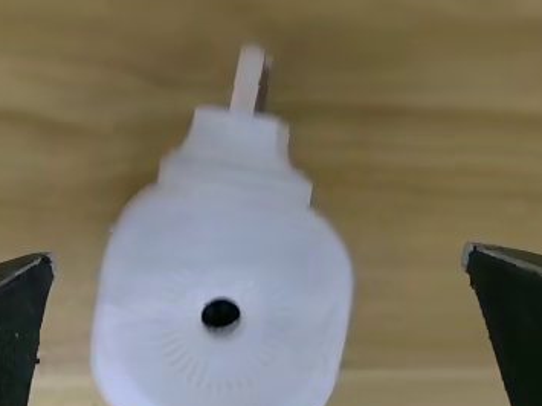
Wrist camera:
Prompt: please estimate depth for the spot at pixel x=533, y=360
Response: 3.4 inches

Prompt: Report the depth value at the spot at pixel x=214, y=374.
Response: 5.0 inches

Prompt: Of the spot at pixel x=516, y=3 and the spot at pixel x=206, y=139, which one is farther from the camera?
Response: the spot at pixel x=516, y=3

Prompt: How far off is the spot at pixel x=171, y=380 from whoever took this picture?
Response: 4.9 inches

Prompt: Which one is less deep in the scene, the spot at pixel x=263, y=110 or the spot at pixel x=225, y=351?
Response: the spot at pixel x=225, y=351

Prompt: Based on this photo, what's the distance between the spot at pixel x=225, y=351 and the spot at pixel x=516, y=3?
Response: 5.1 inches

